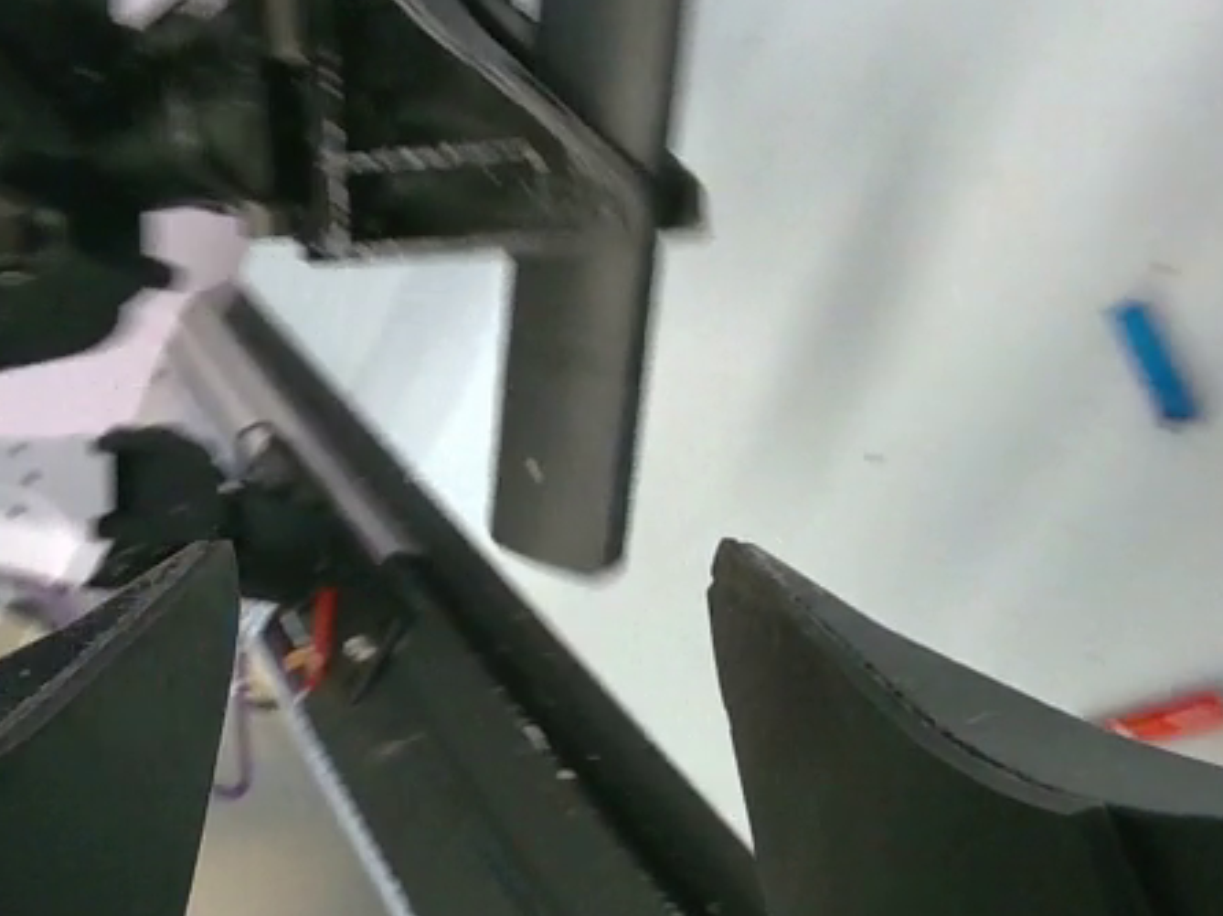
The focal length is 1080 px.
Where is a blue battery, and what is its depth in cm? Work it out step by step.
Pixel: (1142, 335)
Edges: (1127, 303), (1186, 421)
Size in pixels = √((1186 - 1127)² + (421 - 303)²) = 132 px
Actual size ≈ 4.1 cm
Depth = focal length × actual size / size in pixels = 1080 × 4.1 / 132 = 33.5 cm
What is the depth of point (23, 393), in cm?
83.6
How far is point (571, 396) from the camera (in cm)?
26.2
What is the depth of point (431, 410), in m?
0.606
